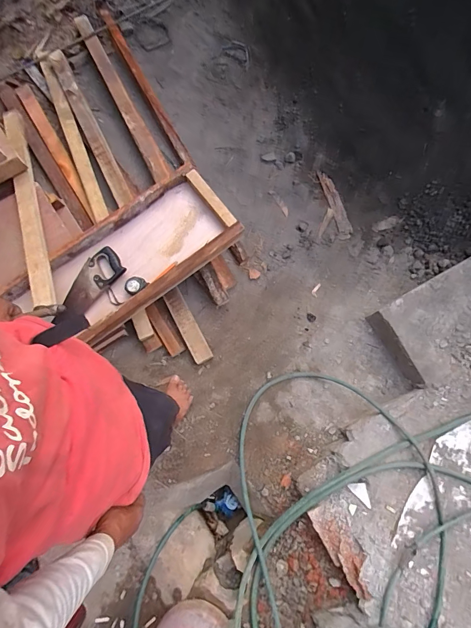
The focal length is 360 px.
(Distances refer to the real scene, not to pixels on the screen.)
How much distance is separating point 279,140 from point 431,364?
1053 mm

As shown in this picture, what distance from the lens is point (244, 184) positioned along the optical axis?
1.481 m

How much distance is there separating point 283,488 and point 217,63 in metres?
1.757

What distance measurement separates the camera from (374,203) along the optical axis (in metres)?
1.422

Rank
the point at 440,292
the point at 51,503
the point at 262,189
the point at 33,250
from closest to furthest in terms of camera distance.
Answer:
the point at 51,503, the point at 33,250, the point at 440,292, the point at 262,189

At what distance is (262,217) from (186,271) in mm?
472

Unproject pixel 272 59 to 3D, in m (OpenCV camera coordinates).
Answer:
(0.159, -1.093, 1.527)

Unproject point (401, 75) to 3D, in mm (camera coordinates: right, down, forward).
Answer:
(650, -934, 1393)

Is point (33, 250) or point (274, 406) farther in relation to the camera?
point (274, 406)

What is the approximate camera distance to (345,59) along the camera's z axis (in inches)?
57.97

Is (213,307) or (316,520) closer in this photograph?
(316,520)

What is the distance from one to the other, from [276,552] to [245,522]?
0.162 m

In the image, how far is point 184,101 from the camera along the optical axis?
60.85 inches

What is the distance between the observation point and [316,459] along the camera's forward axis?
1208mm

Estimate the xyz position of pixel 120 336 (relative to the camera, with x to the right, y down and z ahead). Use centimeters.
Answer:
(-41.7, 8.3, 129.4)

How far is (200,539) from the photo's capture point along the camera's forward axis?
1.288 meters

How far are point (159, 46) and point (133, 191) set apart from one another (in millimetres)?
729

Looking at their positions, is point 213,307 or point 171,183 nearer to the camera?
point 171,183

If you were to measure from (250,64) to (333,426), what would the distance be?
1548mm

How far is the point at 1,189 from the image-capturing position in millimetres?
1227

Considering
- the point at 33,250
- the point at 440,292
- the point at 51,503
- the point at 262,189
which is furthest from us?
the point at 262,189

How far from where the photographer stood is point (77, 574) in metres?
0.456

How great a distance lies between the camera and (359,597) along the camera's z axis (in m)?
1.032
